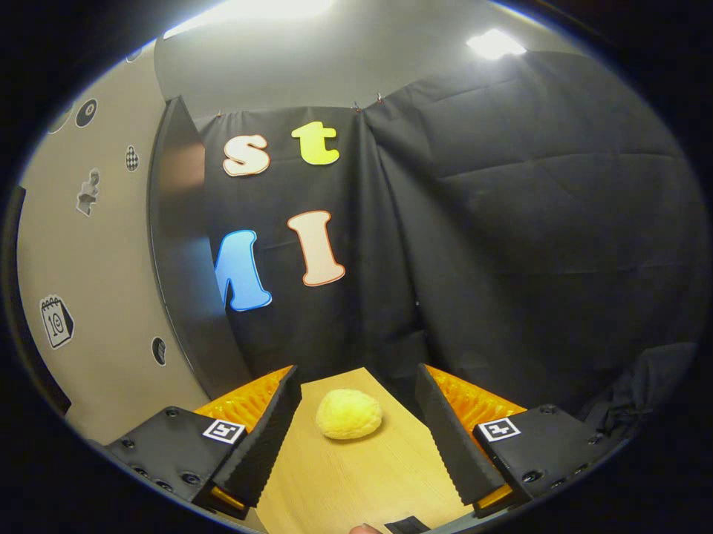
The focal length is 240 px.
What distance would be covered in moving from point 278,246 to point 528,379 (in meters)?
1.01

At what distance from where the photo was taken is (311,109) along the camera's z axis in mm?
915

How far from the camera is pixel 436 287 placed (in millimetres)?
778

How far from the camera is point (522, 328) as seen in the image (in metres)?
0.56

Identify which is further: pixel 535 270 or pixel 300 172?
pixel 300 172

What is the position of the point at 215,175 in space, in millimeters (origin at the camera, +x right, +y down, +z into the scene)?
(-535, -400, 727)

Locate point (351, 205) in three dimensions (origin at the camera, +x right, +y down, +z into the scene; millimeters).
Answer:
(-19, -280, 925)

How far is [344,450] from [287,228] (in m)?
0.81

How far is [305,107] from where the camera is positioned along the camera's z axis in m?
0.91

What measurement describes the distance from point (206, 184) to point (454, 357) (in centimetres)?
115.8

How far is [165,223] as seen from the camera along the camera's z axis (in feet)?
0.95

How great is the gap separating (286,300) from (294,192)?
46.5cm

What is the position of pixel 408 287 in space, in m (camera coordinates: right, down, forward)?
(0.200, 0.088, 0.886)

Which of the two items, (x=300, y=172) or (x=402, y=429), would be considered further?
(x=300, y=172)

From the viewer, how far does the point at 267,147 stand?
819mm

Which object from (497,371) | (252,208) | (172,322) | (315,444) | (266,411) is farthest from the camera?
(252,208)

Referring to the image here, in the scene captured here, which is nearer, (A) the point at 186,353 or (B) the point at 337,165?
(A) the point at 186,353

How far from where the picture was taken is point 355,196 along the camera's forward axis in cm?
93.0

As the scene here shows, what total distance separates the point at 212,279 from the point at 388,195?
0.72m

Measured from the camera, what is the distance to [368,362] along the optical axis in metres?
0.93

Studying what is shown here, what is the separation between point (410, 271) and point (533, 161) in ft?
2.04

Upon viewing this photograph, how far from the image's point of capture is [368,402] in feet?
1.52

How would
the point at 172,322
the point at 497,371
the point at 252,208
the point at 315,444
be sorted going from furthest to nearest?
the point at 252,208 → the point at 497,371 → the point at 315,444 → the point at 172,322
